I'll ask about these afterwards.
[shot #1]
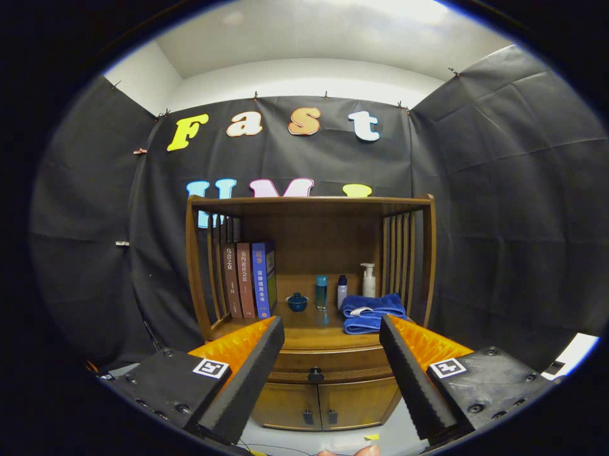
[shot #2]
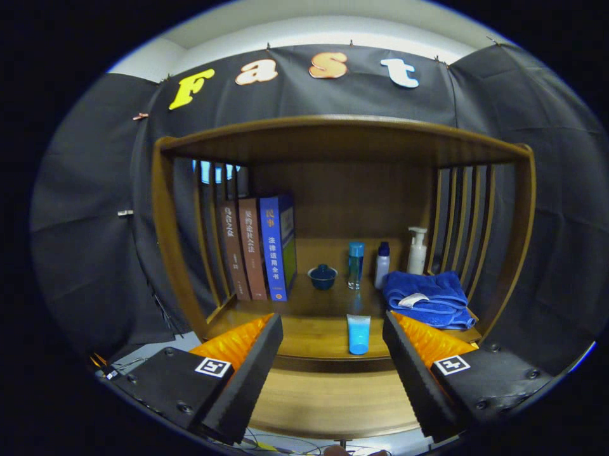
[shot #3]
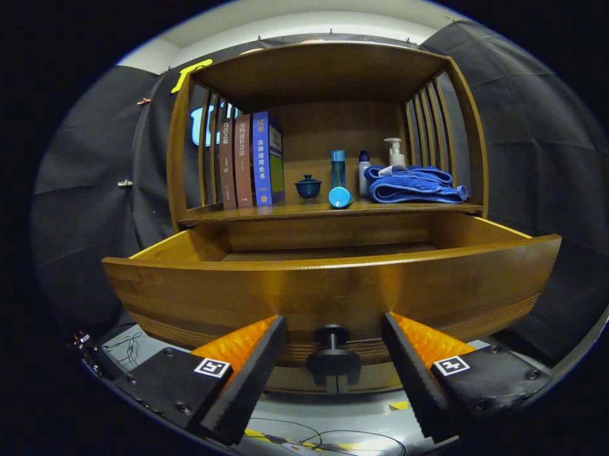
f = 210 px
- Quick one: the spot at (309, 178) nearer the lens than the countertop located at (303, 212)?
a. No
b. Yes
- a
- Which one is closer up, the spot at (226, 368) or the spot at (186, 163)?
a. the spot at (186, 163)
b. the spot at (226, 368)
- b
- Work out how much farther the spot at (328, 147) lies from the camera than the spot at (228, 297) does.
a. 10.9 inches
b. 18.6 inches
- b
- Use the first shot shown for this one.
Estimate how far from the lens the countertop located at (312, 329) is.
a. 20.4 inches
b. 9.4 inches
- a
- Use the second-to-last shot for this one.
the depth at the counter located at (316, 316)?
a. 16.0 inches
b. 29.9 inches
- a
